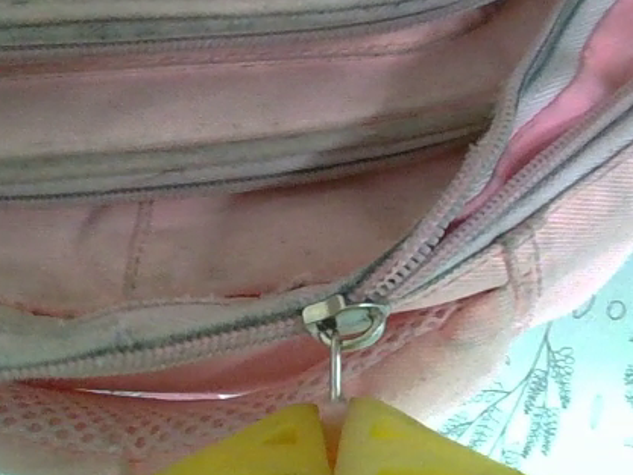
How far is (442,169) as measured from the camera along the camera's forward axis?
0.460 feet

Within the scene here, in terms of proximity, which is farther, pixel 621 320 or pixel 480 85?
pixel 621 320

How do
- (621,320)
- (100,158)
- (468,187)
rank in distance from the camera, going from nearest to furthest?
(468,187)
(100,158)
(621,320)

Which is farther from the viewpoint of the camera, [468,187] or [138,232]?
[138,232]

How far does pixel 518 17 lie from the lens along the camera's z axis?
14.4cm

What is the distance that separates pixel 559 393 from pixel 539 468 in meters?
0.024

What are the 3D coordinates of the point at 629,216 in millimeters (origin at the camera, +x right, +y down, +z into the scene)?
(64, -4, 119)

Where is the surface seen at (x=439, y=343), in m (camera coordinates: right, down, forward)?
(0.024, 0.021, 0.118)

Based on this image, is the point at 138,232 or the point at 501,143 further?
the point at 138,232

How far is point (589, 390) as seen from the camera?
0.189m

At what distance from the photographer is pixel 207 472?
7.2cm

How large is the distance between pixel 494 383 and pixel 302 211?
0.295ft

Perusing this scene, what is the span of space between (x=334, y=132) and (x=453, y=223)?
0.038 metres

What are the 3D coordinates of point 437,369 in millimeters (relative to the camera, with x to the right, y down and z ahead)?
(24, 26, 119)

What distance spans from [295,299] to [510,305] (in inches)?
1.69

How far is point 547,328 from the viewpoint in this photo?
19.0 centimetres

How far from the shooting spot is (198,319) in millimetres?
112

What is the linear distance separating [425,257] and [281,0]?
61 millimetres

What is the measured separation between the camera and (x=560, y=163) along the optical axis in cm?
11.0

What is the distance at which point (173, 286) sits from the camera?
0.443ft

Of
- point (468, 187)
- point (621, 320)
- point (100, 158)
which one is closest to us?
point (468, 187)

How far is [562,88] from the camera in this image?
11.9 centimetres

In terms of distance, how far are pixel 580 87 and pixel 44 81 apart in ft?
0.383
